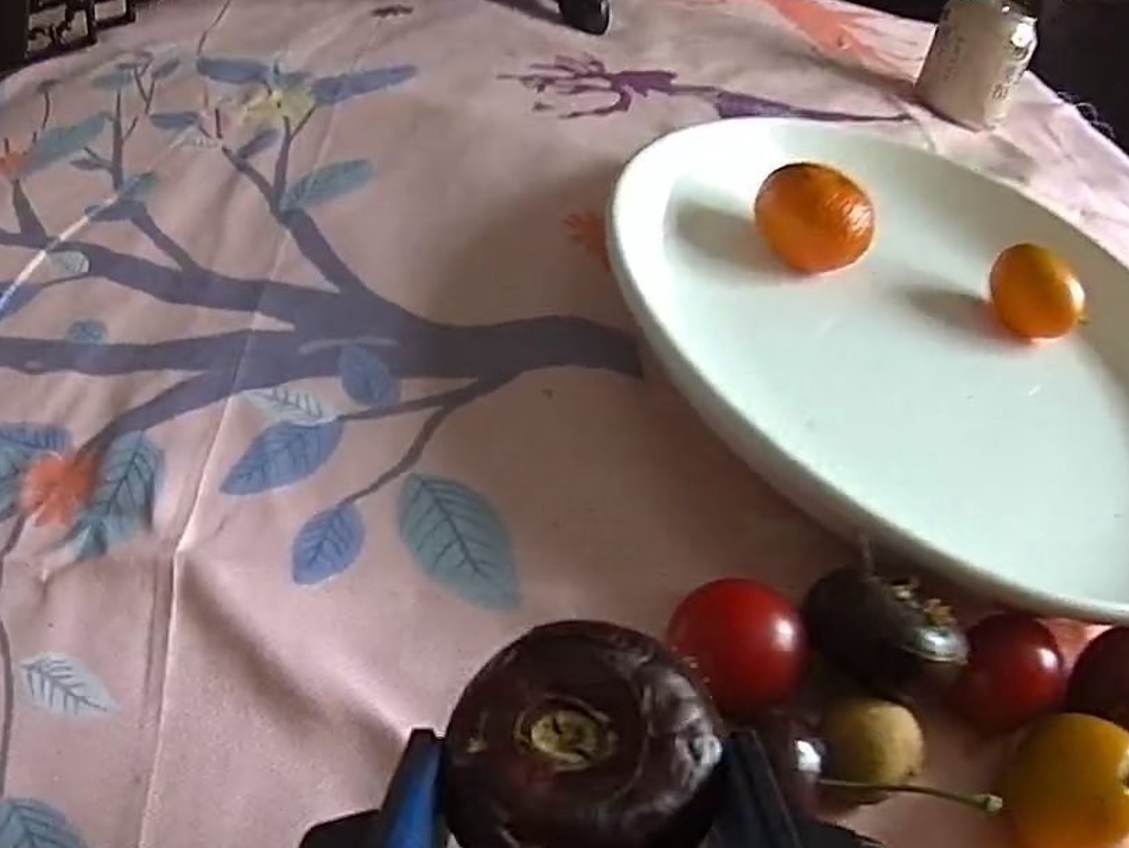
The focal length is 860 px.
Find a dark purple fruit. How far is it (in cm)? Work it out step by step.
Pixel: (587, 778)
Endpoints: (443, 749), (718, 772)
Apparent size = √((718 − 443)² + (772 − 749)²) = 276 px
True size ≈ 3.8 cm
Distance = focal length × true size / apparent size = 860 × 3.8 / 276 = 11.8 cm
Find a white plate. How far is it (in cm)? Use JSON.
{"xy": [1110, 486], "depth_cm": 25.7}
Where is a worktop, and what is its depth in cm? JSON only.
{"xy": [50, 709], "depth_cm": 16.2}
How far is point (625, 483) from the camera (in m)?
0.229
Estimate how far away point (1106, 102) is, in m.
1.072
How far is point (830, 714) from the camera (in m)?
0.176
